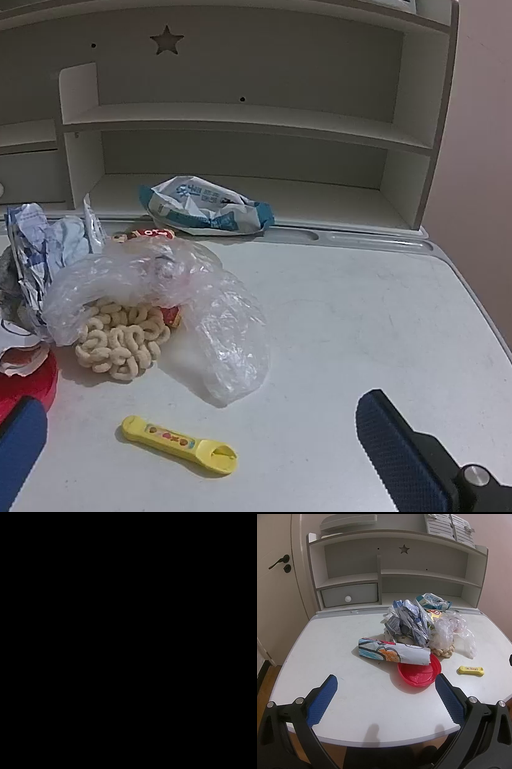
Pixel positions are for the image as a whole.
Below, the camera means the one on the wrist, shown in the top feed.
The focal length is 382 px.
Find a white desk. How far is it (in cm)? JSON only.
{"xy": [385, 322], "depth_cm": 32.5}
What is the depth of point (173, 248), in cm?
27.4
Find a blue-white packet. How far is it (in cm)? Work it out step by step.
Location: (206, 207)
Edge pixels: (138, 190), (270, 227)
Apparent size = sqrt((270 - 138)^2 + (227 - 190)^2) = 137 px
Real size ≈ 15.5 cm
Depth = focal length * real size / apparent size = 382 * 15.5 / 137 = 43.2 cm
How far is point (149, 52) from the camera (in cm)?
48.9
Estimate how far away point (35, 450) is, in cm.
9.6
